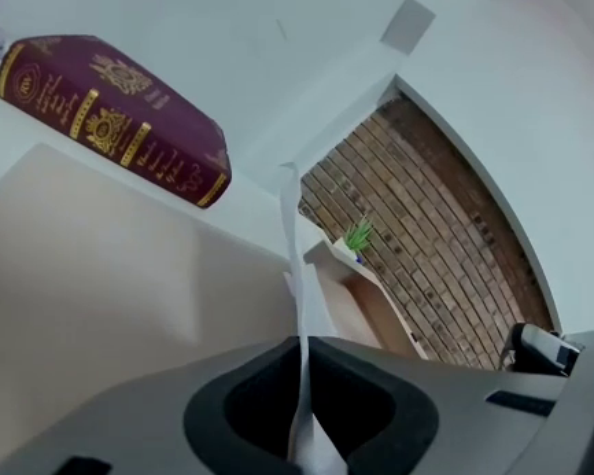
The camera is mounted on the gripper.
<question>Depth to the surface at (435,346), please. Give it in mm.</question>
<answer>It's roughly 903 mm from the lens.</answer>
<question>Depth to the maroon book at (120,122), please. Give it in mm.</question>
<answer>It's roughly 110 mm from the lens.</answer>
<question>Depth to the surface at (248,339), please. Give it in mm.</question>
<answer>It's roughly 137 mm from the lens.</answer>
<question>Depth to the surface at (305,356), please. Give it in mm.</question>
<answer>It's roughly 93 mm from the lens.</answer>
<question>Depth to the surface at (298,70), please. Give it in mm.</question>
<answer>It's roughly 582 mm from the lens.</answer>
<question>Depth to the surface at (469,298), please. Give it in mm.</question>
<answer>It's roughly 836 mm from the lens.</answer>
